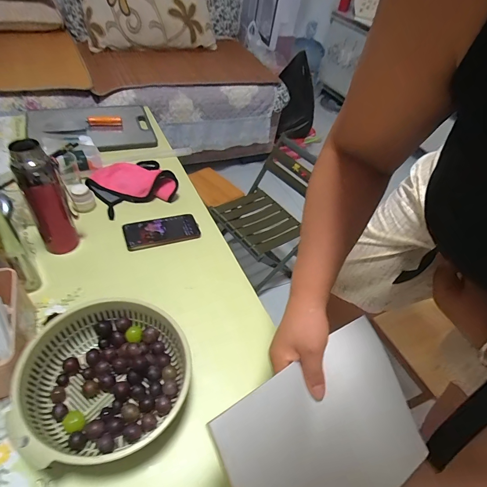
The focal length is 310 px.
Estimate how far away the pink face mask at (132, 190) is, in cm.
76.2
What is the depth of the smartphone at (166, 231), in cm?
69.0
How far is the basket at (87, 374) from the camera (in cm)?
44.8
